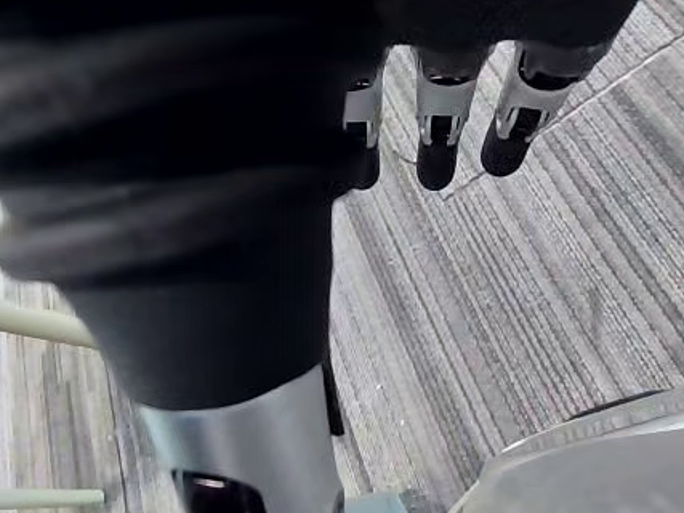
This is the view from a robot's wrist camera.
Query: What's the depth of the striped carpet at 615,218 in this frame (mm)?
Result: 473
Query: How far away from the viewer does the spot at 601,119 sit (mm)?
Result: 509
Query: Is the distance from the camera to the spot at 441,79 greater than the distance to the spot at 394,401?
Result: No
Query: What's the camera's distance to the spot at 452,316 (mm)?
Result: 532
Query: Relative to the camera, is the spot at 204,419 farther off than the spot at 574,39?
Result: No
